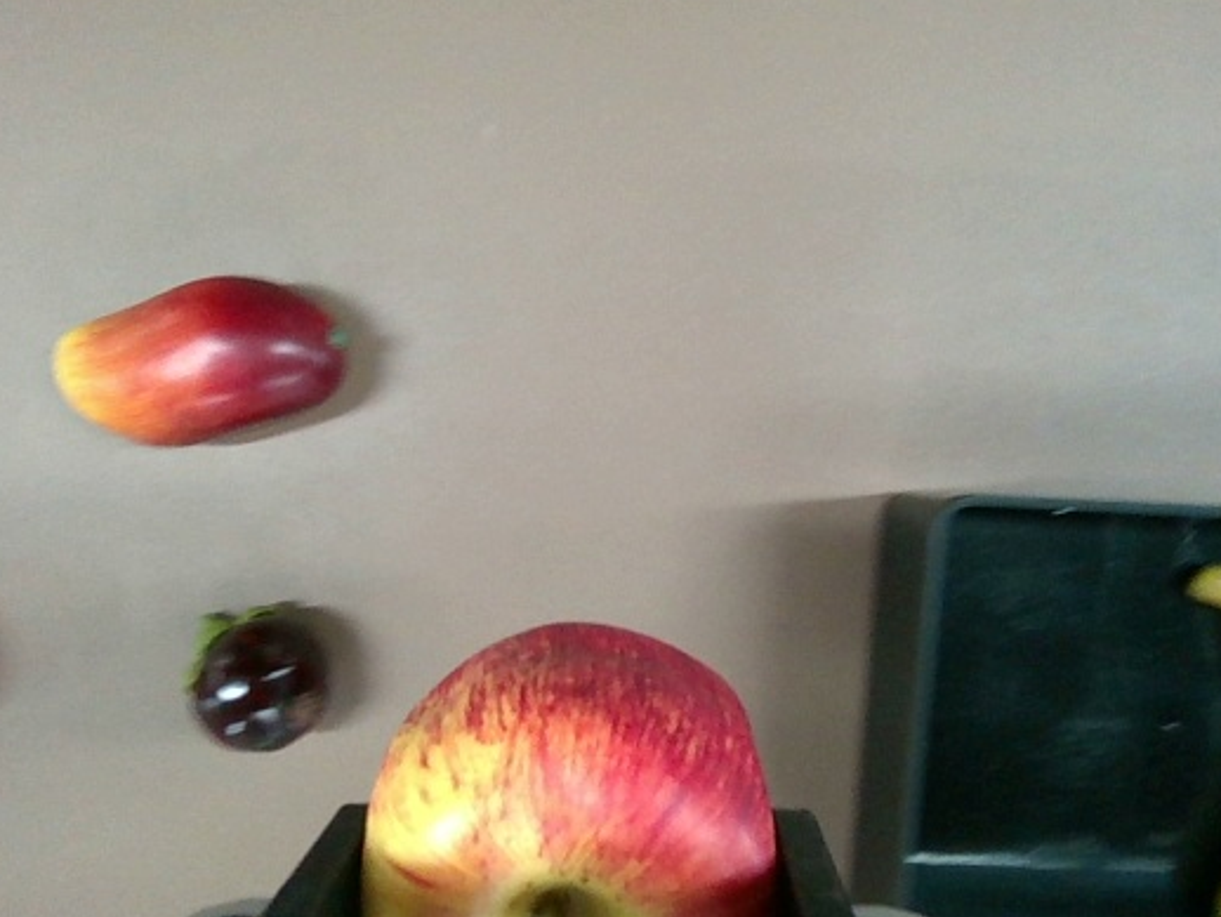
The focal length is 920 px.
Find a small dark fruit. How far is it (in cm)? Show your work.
Pixel: (260, 677)
Endpoints: (192, 680), (328, 680)
Span in the image = 328 - 192 = 136 px
True span ~ 5.7 cm
Depth = focal length * true span / span in the image = 920 * 5.7 / 136 = 38.6 cm
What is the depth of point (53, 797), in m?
0.45
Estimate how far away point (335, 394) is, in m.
0.42
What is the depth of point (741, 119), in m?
0.40
